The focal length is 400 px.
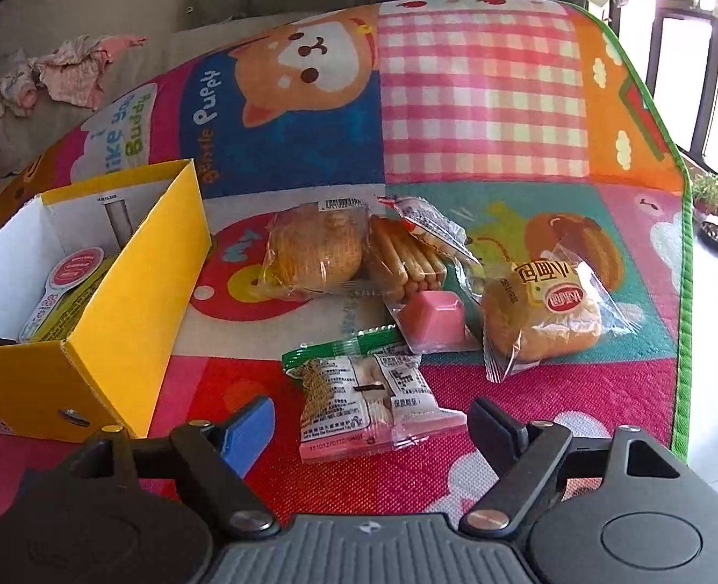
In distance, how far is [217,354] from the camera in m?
0.222

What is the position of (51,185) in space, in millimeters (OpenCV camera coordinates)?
(-375, -135, 374)

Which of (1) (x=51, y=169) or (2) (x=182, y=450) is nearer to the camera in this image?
(2) (x=182, y=450)

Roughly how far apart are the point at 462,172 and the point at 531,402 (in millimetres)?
227

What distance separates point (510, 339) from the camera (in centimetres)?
19.4

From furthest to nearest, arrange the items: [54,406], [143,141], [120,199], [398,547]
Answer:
[143,141], [120,199], [54,406], [398,547]

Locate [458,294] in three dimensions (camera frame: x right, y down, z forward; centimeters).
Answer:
(5.6, 0.1, 22.4)

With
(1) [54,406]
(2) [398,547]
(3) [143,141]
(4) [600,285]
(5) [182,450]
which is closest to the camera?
(2) [398,547]

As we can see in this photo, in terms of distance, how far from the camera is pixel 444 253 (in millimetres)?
238

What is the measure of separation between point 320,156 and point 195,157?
12.5 centimetres

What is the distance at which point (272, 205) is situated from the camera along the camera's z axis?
0.350 metres

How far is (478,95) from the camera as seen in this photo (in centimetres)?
32.3

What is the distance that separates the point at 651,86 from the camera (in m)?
2.077

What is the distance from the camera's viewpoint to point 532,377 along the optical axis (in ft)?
0.653

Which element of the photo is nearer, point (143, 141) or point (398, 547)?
point (398, 547)

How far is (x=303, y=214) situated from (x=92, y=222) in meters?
0.191

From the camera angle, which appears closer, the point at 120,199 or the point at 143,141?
the point at 120,199

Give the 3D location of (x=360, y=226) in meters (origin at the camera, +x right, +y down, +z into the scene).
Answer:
(0.001, -0.042, 0.259)

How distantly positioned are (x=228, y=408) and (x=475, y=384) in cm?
12.7

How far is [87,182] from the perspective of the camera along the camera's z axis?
0.867 ft

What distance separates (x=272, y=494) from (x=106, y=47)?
1225mm

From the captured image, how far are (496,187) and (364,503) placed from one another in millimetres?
281

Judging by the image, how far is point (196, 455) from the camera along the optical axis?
0.248 feet
